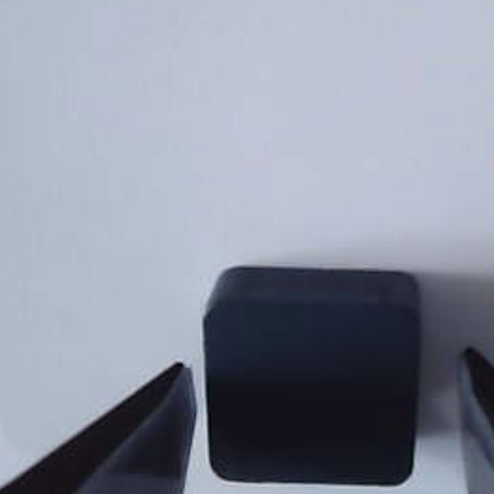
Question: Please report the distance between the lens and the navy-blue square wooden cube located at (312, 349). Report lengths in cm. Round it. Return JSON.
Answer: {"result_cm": 12}

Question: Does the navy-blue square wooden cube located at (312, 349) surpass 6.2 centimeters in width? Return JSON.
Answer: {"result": false}

